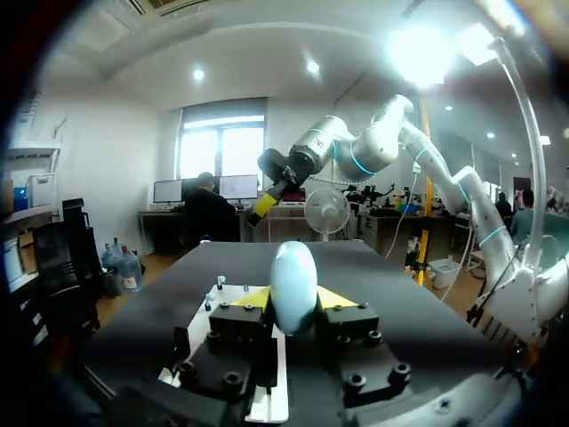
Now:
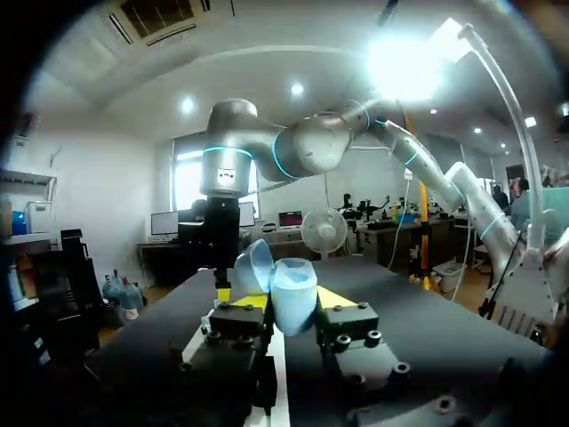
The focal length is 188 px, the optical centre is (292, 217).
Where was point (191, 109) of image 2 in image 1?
[203, 80]
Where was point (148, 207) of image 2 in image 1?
[152, 175]
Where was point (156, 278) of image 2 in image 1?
[155, 246]
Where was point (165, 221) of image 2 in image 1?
[168, 190]
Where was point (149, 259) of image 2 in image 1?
[150, 226]
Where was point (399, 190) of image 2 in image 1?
[405, 180]
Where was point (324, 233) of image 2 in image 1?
[327, 214]
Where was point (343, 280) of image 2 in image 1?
[343, 265]
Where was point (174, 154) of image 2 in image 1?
[181, 123]
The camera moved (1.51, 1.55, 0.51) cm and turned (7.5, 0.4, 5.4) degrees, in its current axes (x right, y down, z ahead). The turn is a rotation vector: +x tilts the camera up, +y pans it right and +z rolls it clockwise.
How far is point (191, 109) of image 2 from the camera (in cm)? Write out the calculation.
Same point in image 1: (203, 80)
Lens distortion: too large to triangulate
Depth by eye ≈ 203.9 cm
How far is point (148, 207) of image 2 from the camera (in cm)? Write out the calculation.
Same point in image 1: (152, 175)
Lens distortion: too large to triangulate
Depth by eye ≈ 236.3 cm
